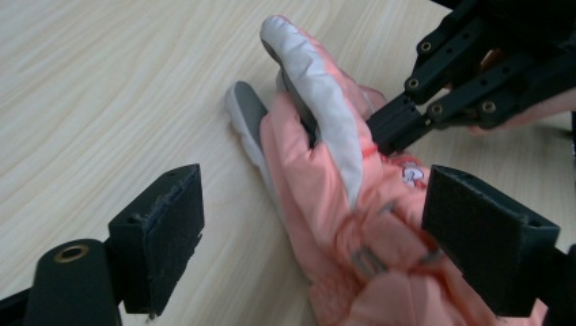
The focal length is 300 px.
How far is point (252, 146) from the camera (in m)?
0.193
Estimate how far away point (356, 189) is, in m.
0.145
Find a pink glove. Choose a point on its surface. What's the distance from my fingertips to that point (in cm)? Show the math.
Where the fingertips would meet: pixel (314, 179), depth ≈ 11.2 cm
Pink glove: pixel (348, 193), depth ≈ 14.6 cm
Ahead = object depth - fingertip depth = 14.6 - 11.2 = 3.4 cm
Right of the fingertips ≈ 2.0 cm
Down from the fingertips ≈ 0.9 cm
Distance = √(ahead² + right² + down²) = √(3.4² + 2.0² + 0.9²) = 4.0 cm
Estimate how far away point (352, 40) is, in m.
0.287
